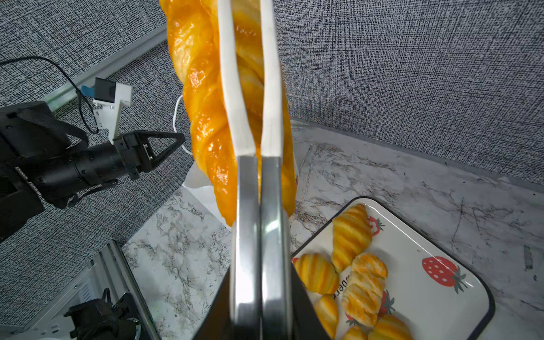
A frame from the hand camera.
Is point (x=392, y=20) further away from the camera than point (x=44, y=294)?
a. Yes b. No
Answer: b
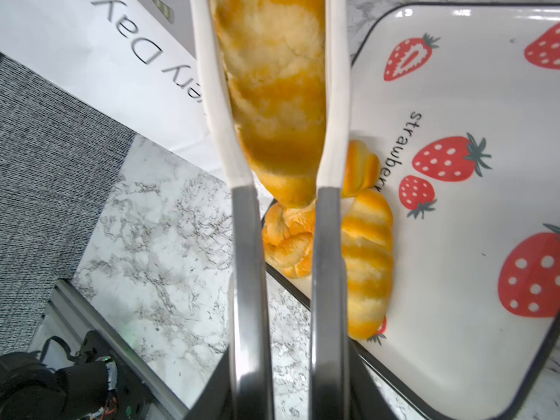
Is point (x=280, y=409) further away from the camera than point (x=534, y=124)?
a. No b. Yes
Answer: b
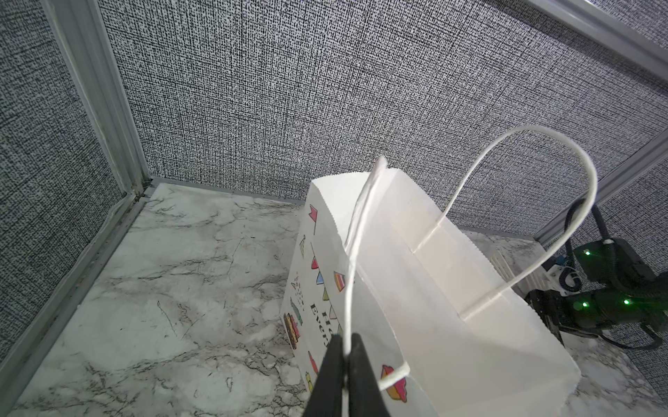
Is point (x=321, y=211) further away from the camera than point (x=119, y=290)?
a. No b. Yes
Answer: a
